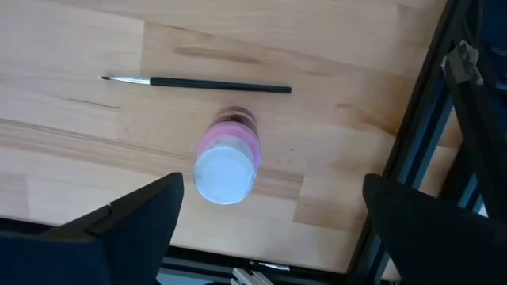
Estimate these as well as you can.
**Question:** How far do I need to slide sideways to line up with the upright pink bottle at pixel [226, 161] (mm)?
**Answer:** left 21 mm

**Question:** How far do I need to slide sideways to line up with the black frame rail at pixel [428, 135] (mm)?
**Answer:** right 118 mm

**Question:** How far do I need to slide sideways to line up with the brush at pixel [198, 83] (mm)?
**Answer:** left 51 mm

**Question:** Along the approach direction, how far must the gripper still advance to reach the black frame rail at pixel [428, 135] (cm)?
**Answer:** 8.0 cm

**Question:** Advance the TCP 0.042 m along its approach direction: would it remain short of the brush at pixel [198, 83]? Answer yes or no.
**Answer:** yes

